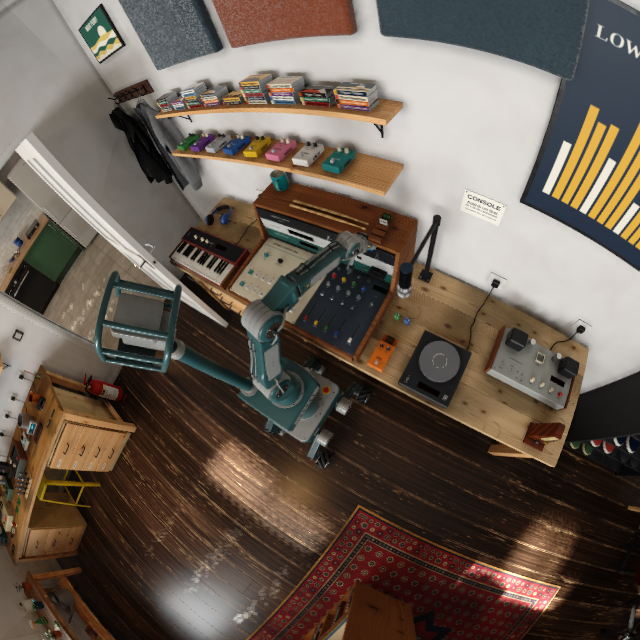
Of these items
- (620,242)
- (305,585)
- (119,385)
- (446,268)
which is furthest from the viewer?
(119,385)

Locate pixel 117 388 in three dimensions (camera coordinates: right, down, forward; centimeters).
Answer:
(-192.8, 65.2, 228.5)

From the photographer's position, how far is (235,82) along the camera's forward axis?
92.3cm

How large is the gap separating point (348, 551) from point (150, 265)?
2.245m

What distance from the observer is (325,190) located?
1346mm

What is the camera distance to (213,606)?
1448 millimetres

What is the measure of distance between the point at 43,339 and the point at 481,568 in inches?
145.70

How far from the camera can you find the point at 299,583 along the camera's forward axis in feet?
4.872

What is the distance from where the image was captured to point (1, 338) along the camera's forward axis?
1.257 meters

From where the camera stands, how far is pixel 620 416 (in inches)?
34.90

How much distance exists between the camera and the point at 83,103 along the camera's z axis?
1.138 m

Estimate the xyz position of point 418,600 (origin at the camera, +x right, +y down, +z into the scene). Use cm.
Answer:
(67.8, 193.0, 127.9)

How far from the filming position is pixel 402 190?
1.074 m

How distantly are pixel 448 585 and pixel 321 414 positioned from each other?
1590mm

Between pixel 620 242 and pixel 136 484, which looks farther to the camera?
pixel 136 484

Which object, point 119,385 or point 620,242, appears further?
point 119,385

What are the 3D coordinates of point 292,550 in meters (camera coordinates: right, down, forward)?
(-0.192, 1.613, 1.610)

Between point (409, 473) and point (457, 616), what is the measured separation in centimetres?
127.8

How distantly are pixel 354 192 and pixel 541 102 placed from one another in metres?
0.898

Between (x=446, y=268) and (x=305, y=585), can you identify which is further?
(x=305, y=585)

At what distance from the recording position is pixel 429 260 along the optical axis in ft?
4.063

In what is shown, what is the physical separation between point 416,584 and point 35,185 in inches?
231.26

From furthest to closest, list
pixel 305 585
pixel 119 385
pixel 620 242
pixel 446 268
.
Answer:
pixel 119 385, pixel 305 585, pixel 446 268, pixel 620 242
